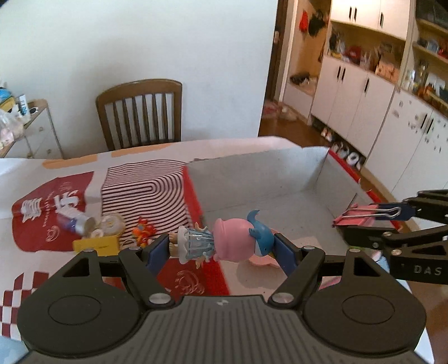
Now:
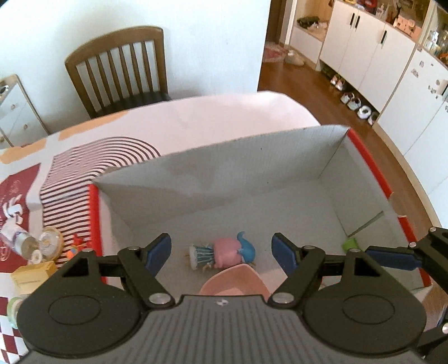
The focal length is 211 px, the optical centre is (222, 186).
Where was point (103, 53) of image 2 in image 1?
[128, 98]
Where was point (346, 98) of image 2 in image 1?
[336, 147]
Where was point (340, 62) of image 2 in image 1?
[329, 114]
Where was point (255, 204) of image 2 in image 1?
[273, 202]
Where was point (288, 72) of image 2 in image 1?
[282, 127]
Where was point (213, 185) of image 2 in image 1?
[250, 183]
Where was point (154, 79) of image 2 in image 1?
[170, 128]
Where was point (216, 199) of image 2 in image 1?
[249, 196]
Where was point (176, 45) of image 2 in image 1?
[191, 99]
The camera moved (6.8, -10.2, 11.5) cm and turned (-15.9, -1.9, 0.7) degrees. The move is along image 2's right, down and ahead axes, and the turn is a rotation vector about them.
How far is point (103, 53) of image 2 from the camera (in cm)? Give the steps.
Same point in image 1: (128, 98)
Lens distortion: too large to triangulate
Estimated depth ~ 68.2 cm
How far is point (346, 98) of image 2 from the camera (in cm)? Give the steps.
Same point in image 1: (336, 147)
Lens distortion: too large to triangulate
Estimated depth ~ 166.2 cm
